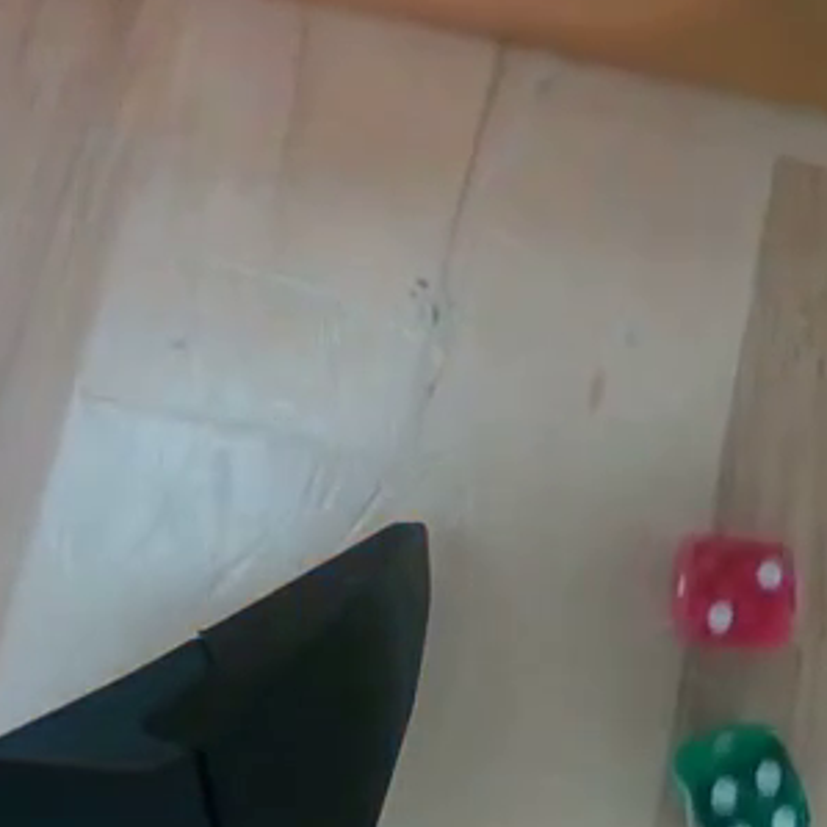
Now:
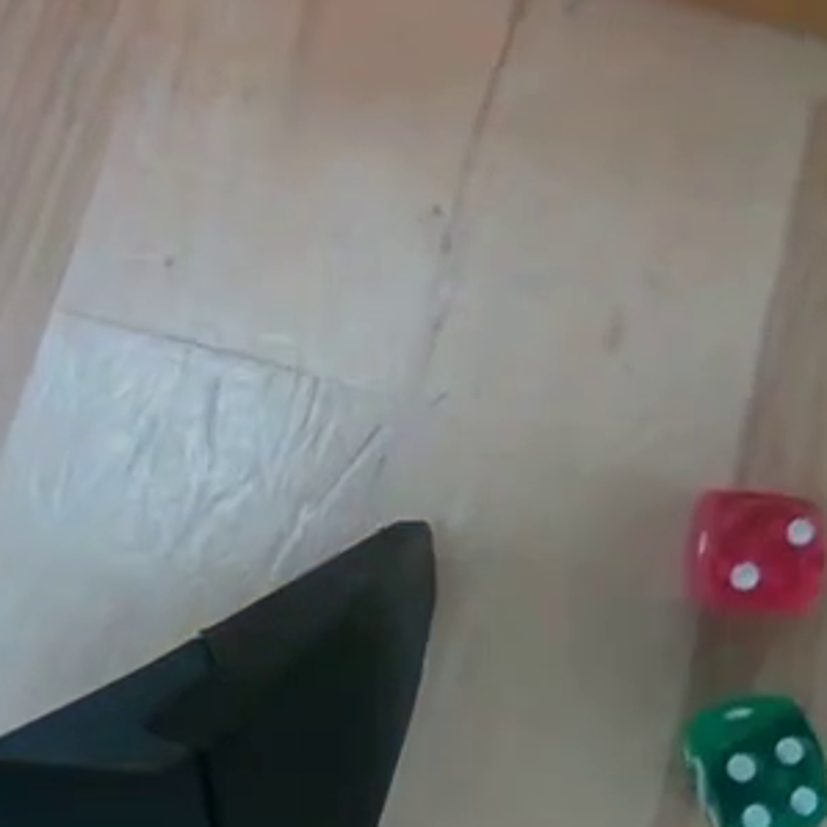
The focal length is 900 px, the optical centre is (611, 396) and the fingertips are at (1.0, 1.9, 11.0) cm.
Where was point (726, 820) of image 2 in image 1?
out of view
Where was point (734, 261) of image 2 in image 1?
[703, 318]
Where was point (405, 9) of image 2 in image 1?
[387, 97]
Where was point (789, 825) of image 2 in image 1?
out of view
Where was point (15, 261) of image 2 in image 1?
[38, 349]
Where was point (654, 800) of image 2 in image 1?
[648, 823]
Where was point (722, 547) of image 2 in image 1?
[699, 590]
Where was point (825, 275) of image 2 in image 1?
[791, 327]
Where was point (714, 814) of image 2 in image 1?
out of view
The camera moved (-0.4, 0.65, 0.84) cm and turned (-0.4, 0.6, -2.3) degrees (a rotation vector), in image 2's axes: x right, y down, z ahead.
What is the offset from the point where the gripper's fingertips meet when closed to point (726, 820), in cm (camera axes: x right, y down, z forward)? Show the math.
Same point in image 1: out of view, so can't triangulate
Depth: about 10.1 cm
Right of the camera = (x - centre x) * depth / focal length = (726 - 611) * 10.1 / 900 = 1.3 cm
Down from the camera = (y - centre y) * depth / focal length = (820 - 396) * 10.1 / 900 = 4.8 cm
From the fingertips = (right, down, depth) - fingertips = (1.3, 4.8, 10.1) - (1.0, 1.9, 11.0) = (0.3, 2.9, -0.9) cm
Between the fingers? no
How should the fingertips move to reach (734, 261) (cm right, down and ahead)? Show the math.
Same point in image 1: (703, 318)
Lens distortion: small
Corrected for the turn = (703, 318) rotated by (0.4, -0.6, 2.3) degrees = (697, 315)
Parallax in y = 315 - 261 = 54 px
Pixels from centre = 315 - 396 = -81 px
Depth = (focal length * move down - pixels from centre * move ahead) / parallax = (900 * 0.65 - (-81) * 0.84) / 54 = (585 - (-68.04)) / 54 = 653.04 / 54 = 12.1 cm
Right of the camera = (x - centre x) * depth / focal length = (734 - 611) * 12.1 / 900 = 1.7 cm
Down from the camera = (y - centre y) * depth / focal length = (261 - 396) * 12.1 / 900 = -1.8 cm
From the fingertips = (right, down, depth) - fingertips = (1.7, -1.8, 12.1) - (1.0, 1.9, 11.0) = (0.7, -3.7, 1.1) cm
Between the fingers? no
